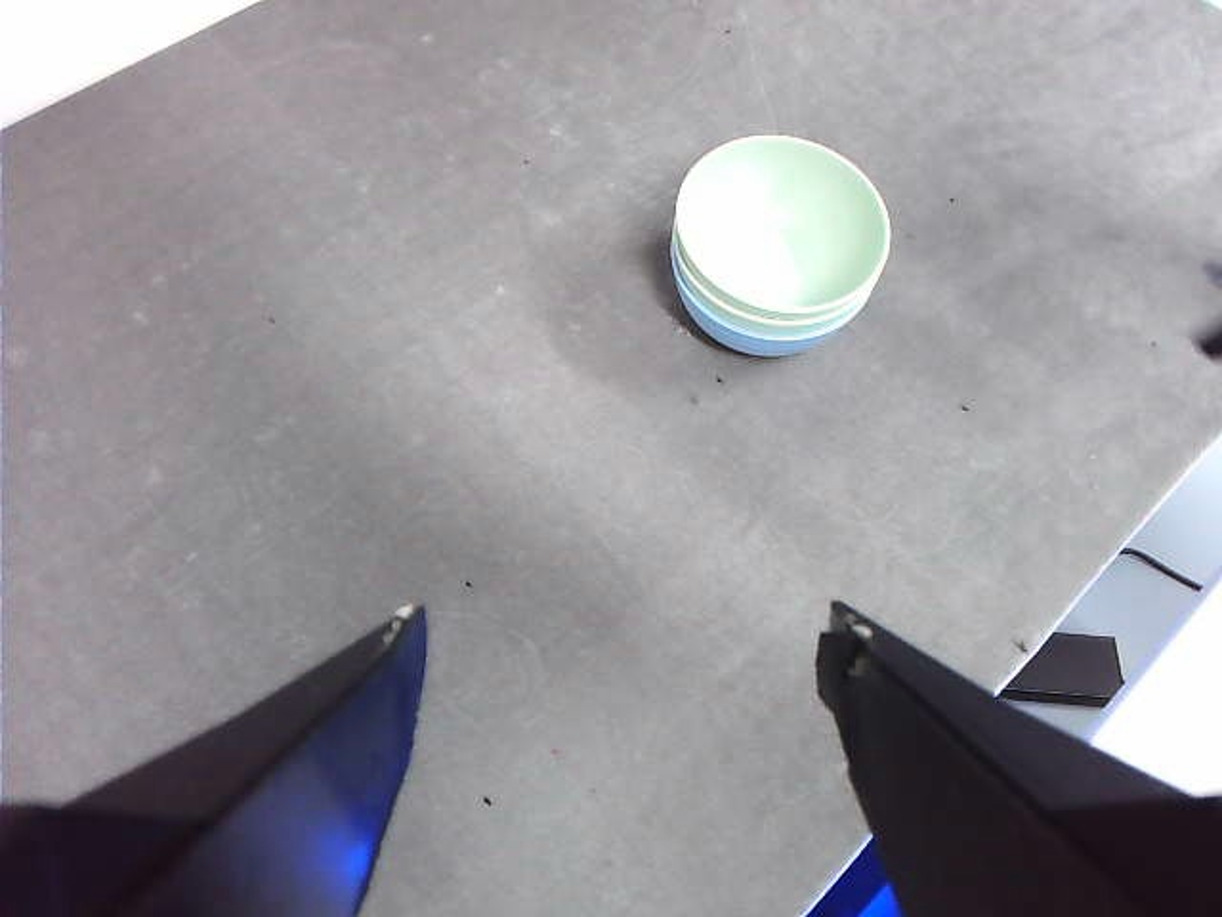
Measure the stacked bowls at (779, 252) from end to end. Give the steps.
True size ≈ 16.3 cm
Opposite edges: (779, 136), (779, 356)
Size in the image = 356 - 136 = 220 px
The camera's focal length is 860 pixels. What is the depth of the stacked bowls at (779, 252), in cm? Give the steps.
Depth = focal length * true size / size in the image = 860 * 16.3 / 220 = 63.7 cm
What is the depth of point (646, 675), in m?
0.51
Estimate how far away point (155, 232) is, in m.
0.64
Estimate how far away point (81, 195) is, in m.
0.66
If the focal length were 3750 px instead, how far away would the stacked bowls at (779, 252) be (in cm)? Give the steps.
Depth = focal length * true size / size in the image = 3750 * 16.3 / 220 = 277.8 cm
